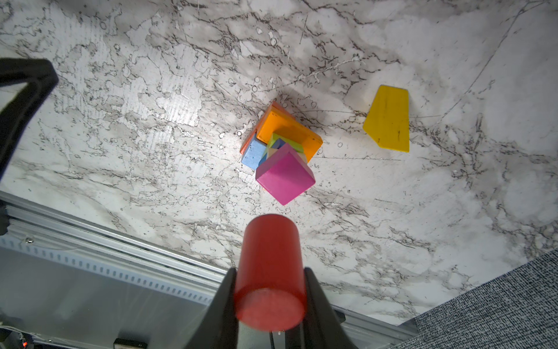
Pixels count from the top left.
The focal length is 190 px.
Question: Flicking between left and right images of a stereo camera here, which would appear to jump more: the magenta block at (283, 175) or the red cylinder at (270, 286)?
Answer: the red cylinder

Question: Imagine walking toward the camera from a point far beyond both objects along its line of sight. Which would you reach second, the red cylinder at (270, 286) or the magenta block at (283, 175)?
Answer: the red cylinder

